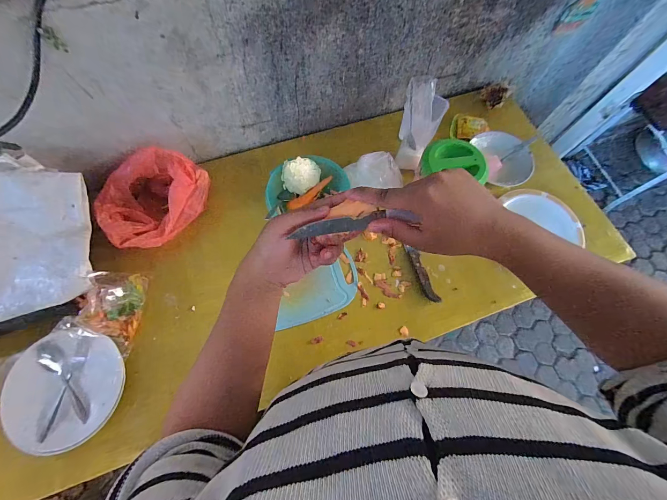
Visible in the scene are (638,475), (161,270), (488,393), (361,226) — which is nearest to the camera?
(638,475)

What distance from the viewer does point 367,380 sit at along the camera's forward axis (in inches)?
10.07

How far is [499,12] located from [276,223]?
799 millimetres

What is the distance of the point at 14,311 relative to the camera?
51.9cm

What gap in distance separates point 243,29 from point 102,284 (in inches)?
20.96

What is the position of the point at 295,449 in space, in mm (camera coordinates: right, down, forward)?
(-26, 136, 207)

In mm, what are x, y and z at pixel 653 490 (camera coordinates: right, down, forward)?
(171, 129, 163)

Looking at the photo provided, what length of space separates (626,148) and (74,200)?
7.537 feet

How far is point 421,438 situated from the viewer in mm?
201

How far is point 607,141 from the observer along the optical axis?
1669 mm

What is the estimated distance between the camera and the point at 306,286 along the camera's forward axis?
2.204 ft

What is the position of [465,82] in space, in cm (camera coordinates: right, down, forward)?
(38.9, -49.1, 89.5)

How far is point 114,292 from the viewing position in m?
0.568

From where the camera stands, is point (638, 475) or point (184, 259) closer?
point (638, 475)

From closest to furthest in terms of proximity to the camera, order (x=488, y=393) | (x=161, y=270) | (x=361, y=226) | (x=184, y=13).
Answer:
(x=488, y=393) → (x=361, y=226) → (x=184, y=13) → (x=161, y=270)

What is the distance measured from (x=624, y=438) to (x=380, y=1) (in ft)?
2.389

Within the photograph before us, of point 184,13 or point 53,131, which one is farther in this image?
point 53,131

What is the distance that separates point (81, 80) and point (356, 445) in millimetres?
693

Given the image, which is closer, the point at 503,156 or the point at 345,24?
the point at 345,24

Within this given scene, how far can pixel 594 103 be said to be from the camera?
1053 millimetres

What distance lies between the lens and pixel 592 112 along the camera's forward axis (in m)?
1.073

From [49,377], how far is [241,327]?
489mm

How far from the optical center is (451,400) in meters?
0.223
